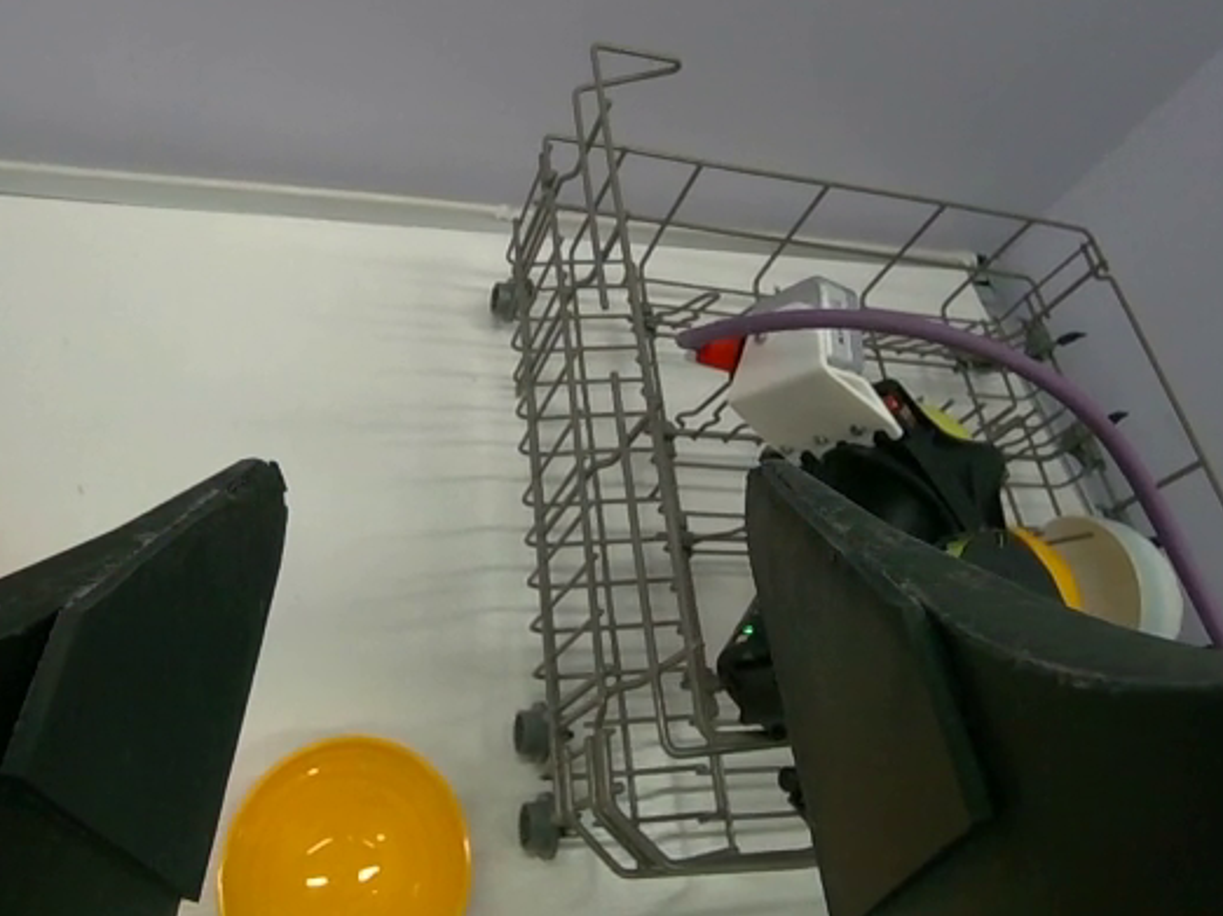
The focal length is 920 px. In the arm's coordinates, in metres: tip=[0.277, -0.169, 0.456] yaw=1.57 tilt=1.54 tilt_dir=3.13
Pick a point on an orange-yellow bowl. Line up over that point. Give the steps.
Orange-yellow bowl: at (347, 837)
Going straight down, the gripper lands at: (306, 873)
Error right in the picture ≈ 0.019 m
Error up in the picture ≈ 0.018 m
Picture right, in the arm's axes = (cos(yaw), sin(yaw)) = (cos(1.57), sin(1.57)) = (0.001, 1.000)
Picture up, in the arm's axes = (-sin(yaw), cos(yaw)) = (-1.000, 0.001)
Move = error right · picture right + error up · picture up = 0.019 · (0.001, 1.000) + 0.018 · (-1.000, 0.001) = (-0.018, 0.019) m
Target = tip + move = (0.277, -0.169) + (-0.018, 0.019) = (0.259, -0.150) m
Distance to move = √((-0.018)² + 0.019²) = 0.026 m
Lined up before moving (within 0.02 m)? 0.026 ≥ 0.02, so no
